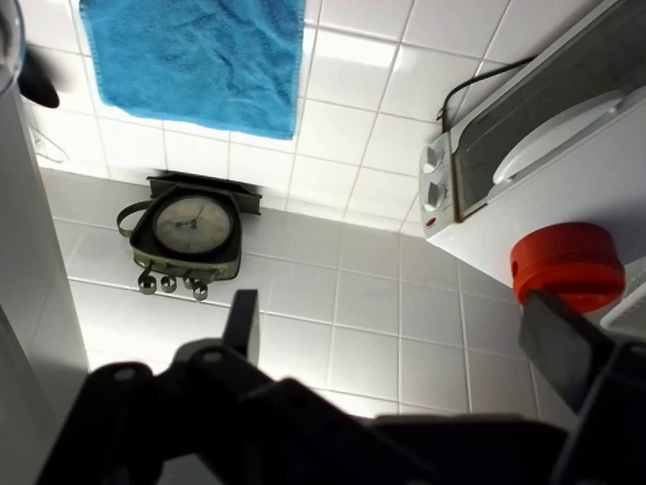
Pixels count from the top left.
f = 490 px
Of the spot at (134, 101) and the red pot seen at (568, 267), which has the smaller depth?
The red pot seen at (568, 267)

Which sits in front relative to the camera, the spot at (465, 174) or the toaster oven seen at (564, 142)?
The toaster oven seen at (564, 142)

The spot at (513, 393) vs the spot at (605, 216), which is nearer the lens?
The spot at (605, 216)

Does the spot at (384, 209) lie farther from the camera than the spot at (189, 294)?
Yes

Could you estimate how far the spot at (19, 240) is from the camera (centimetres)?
Roughly 21.0 cm

